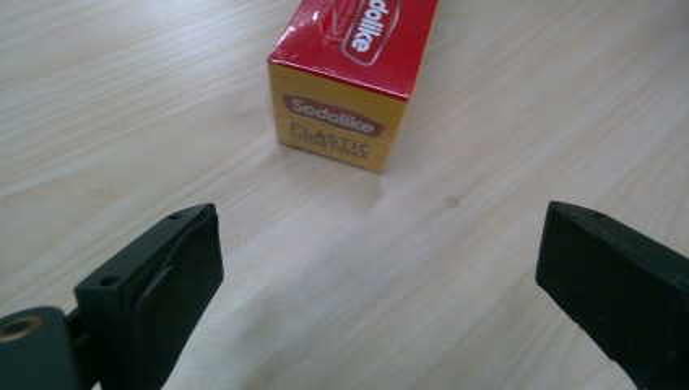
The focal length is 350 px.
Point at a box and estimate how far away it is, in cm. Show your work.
Pixel: (345, 57)
Endpoints: (277, 46), (412, 88)
Apparent size = √((412 - 277)² + (88 - 46)²) = 141 px
Physical size ≈ 5.1 cm
Distance from the camera = focal length × physical size / apparent size = 350 × 5.1 / 141 = 12.7 cm
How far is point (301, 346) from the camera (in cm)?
12.9
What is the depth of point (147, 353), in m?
0.063
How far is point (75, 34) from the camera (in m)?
0.185
